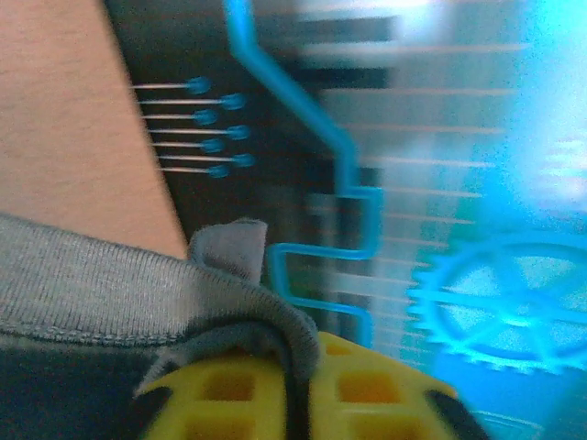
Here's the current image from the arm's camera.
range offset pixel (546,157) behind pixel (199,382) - 27.9 cm.
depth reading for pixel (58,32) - 32.3 cm.
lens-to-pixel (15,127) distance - 29.6 cm.
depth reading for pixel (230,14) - 34.5 cm.
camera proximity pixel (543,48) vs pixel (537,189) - Pixel (543,48).
